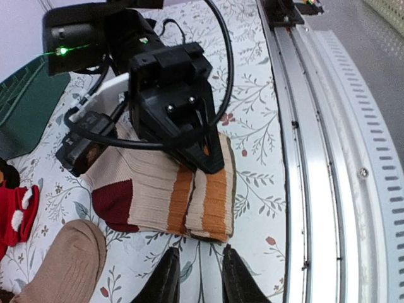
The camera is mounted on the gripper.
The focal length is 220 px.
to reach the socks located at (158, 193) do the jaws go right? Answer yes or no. no
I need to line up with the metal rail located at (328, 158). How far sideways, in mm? About 122 millimeters to the right.
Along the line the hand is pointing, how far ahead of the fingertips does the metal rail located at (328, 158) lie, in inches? 3.8 inches or so.
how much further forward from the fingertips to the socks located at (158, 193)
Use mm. About 97 millimeters along the axis.
